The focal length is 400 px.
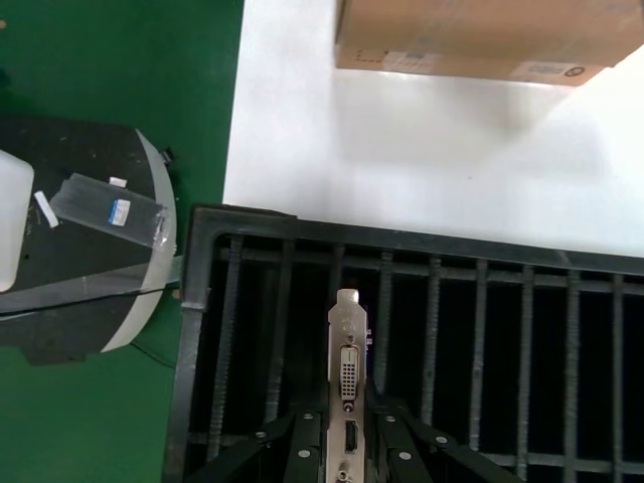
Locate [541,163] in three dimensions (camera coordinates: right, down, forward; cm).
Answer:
(26.2, -9.7, 47.1)

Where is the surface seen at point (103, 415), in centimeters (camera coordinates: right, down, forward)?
(-59.4, 46.0, 104.8)

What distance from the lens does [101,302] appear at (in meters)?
0.857

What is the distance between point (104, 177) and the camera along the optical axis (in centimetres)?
87.1

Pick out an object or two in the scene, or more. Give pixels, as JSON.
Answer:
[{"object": "card", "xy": [348, 377]}]

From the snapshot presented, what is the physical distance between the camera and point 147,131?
113.8 cm

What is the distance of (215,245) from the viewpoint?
0.280 m

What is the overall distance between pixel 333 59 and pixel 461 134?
0.575 feet

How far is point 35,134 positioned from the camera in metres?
0.871

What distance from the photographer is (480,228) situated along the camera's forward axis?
45.5cm

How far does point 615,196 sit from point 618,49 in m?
0.166

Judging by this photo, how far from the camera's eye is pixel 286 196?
1.451 feet

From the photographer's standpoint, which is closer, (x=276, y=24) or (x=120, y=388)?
(x=276, y=24)

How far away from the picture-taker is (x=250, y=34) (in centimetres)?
46.2

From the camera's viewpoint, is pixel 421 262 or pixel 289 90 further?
pixel 289 90

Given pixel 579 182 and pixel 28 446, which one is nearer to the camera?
pixel 579 182

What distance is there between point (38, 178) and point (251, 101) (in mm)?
676

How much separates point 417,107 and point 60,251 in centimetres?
80.0
